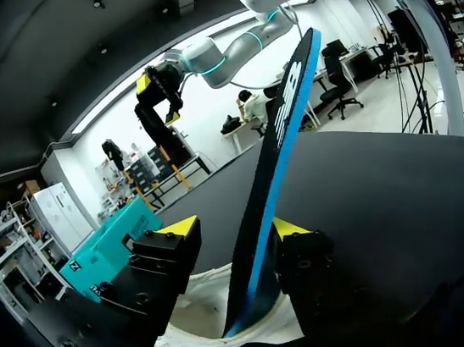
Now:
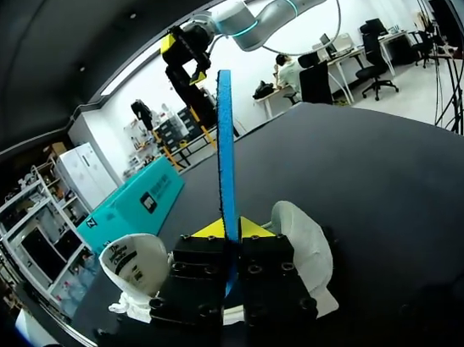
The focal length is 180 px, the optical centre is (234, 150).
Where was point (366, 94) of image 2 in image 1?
[332, 115]
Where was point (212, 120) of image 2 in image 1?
[182, 158]
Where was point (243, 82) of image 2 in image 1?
[211, 118]
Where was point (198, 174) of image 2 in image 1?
[175, 213]
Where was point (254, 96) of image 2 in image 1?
[222, 132]
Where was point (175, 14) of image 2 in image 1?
[144, 50]
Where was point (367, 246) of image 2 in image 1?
[358, 253]
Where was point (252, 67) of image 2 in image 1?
[218, 102]
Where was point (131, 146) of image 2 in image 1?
[103, 188]
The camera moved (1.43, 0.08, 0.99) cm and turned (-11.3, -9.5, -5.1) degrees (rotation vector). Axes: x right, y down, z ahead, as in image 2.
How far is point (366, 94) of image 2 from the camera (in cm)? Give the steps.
In image 1: (332, 115)
Lens distortion: too large to triangulate
Depth ≈ 233.8 cm
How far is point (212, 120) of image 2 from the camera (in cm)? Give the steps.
In image 1: (182, 158)
Lens distortion: small
Without the rotation = (182, 158) rotated by (11.3, 9.5, 5.1) degrees = (214, 119)
Parallax in x = 214 − 212 = 2 px, too small to triangulate
Depth ≈ 263.6 cm
